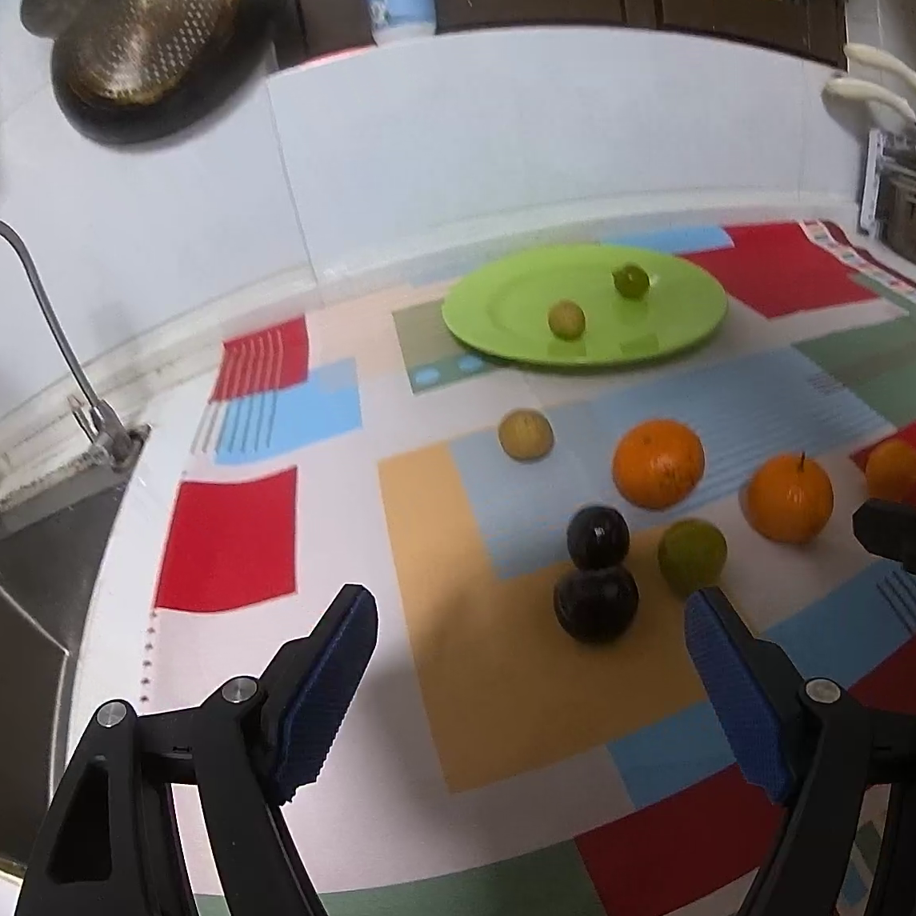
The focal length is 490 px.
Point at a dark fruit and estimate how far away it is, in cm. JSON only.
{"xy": [596, 532], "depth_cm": 18.9}
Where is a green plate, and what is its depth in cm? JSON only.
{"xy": [498, 308], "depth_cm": 37.5}
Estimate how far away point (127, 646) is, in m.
0.177
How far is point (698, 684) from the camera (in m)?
0.157
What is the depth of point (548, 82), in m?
0.350
